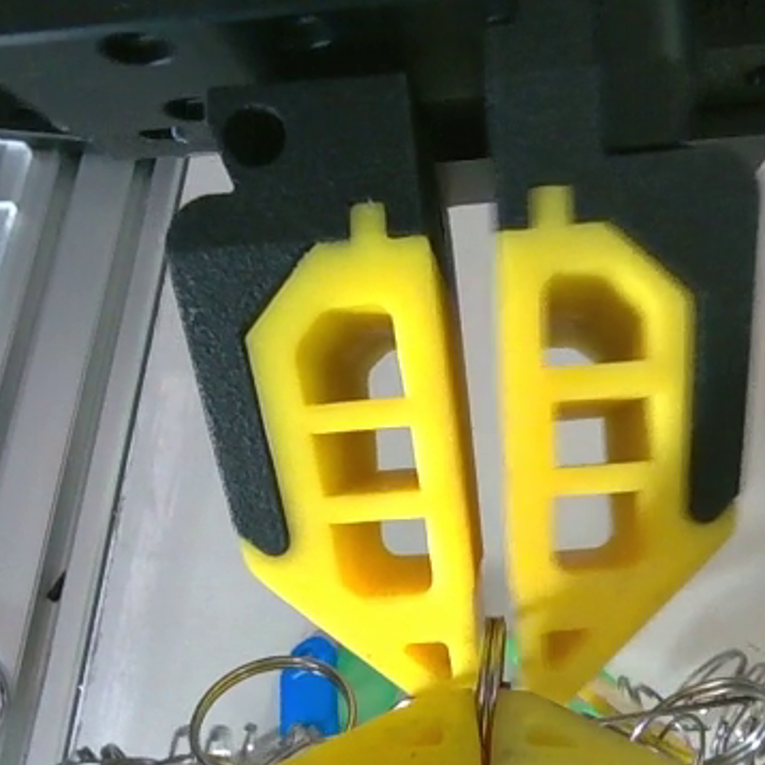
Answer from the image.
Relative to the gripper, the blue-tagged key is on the left.
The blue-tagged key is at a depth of 0.268 m.
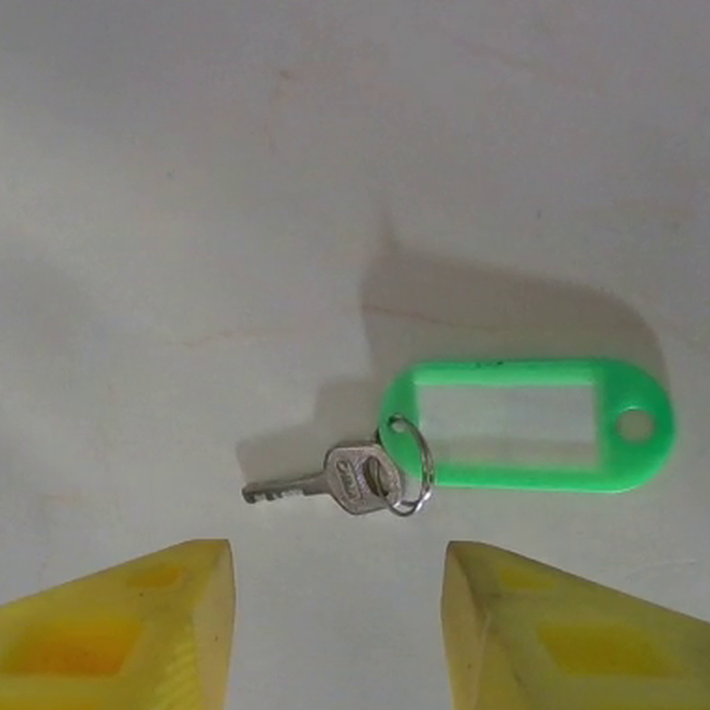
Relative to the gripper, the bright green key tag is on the right.
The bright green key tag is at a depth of 0.121 m.
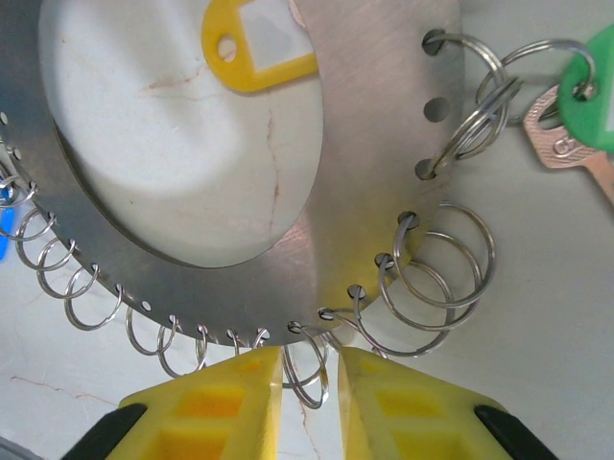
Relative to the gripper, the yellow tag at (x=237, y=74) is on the left.
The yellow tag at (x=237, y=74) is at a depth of 0.089 m.
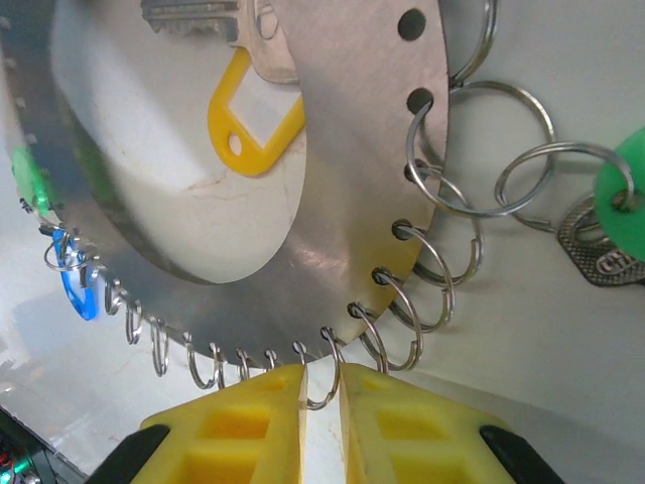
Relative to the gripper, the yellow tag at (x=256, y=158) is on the left.
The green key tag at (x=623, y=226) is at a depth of 0.059 m.
